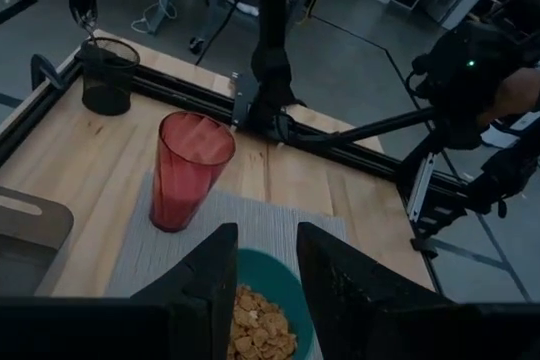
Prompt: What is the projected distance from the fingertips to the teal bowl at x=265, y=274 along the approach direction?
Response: ~10.1 inches

